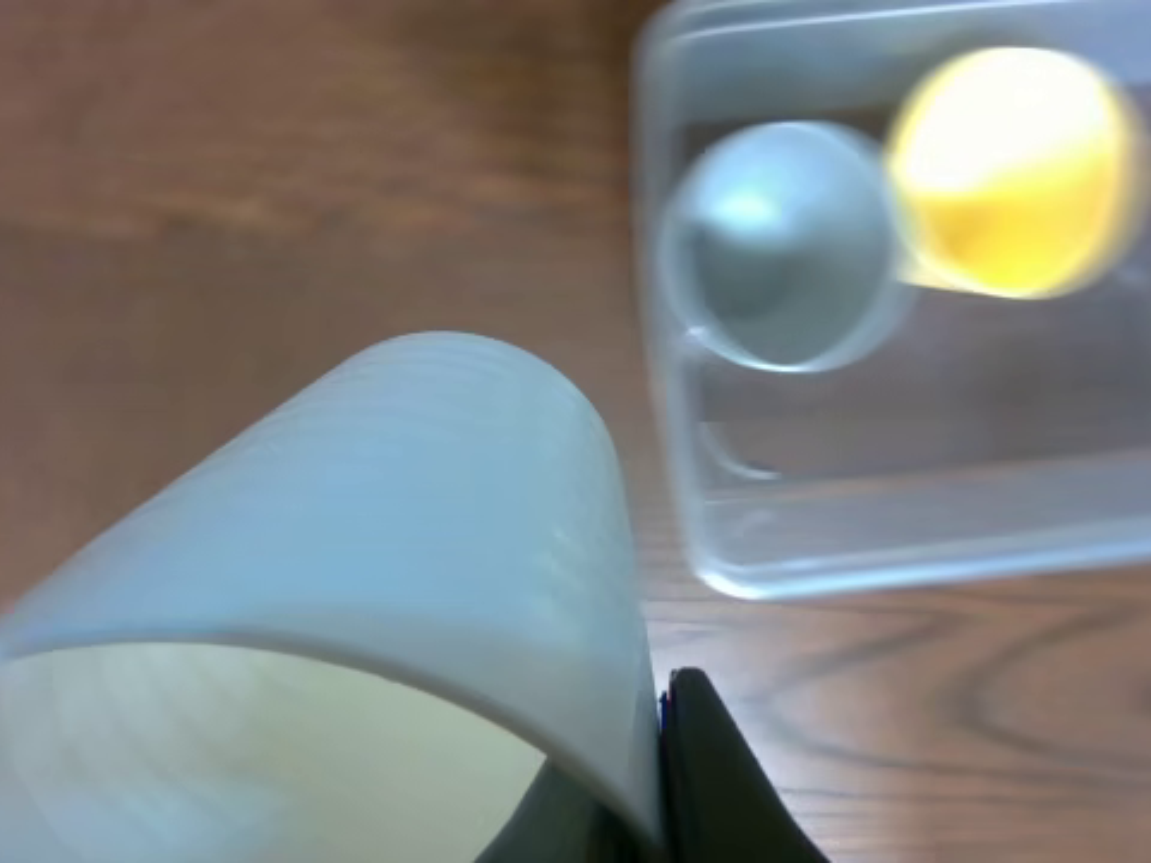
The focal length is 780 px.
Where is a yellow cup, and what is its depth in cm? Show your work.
Location: (1020, 152)
Endpoints: (1017, 49), (1017, 298)
Size in the image = 298 - 49 = 249 px
True size ≈ 7.7 cm
Distance from the camera = focal length × true size / size in the image = 780 × 7.7 / 249 = 24.1 cm
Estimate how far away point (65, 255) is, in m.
0.317
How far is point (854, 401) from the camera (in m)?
0.341
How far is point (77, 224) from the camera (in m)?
0.316
